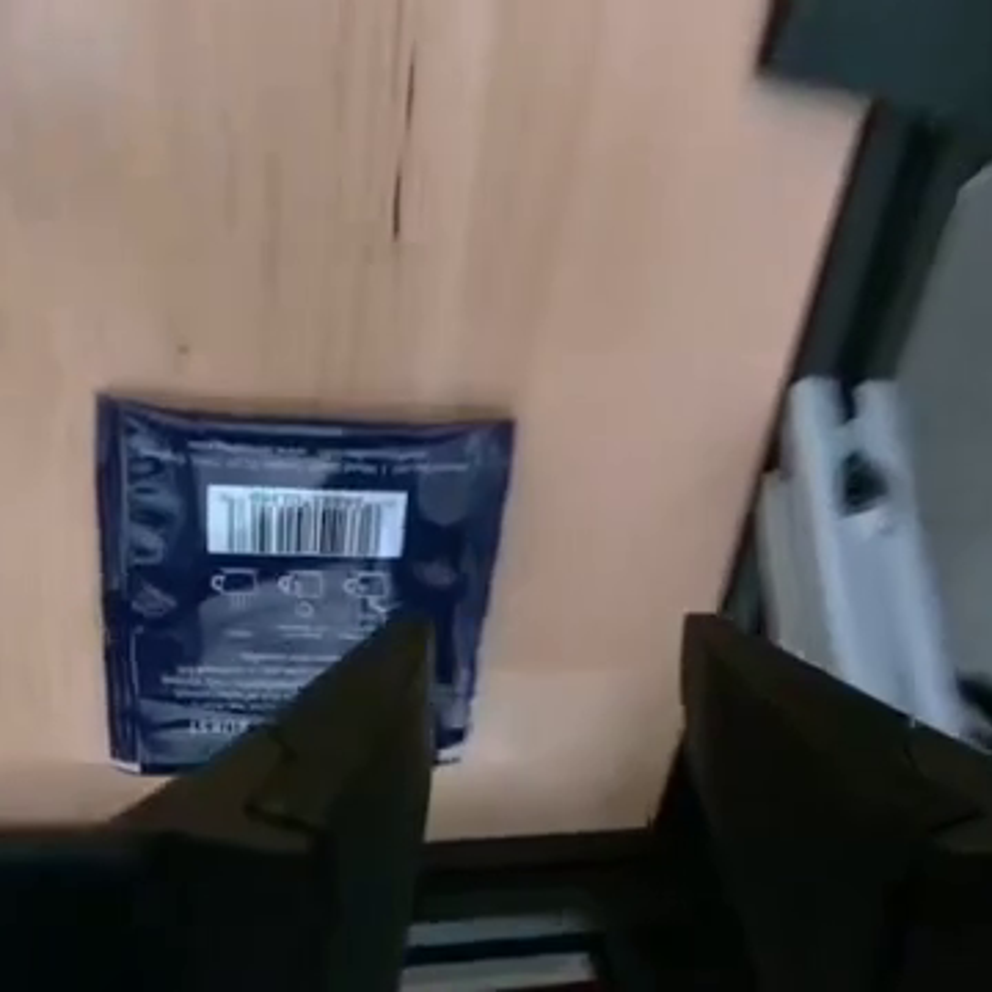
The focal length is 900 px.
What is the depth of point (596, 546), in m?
0.167
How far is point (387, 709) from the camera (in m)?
0.078
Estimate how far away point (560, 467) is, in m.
0.157
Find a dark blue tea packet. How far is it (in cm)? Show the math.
Position in the image: (293, 527)
Endpoints: (102, 583), (487, 608)
Size in pixels = √((487 - 102)² + (608 - 583)²) = 386 px
Physical size ≈ 6.7 cm
Depth = focal length × physical size / size in pixels = 900 × 6.7 / 386 = 15.6 cm
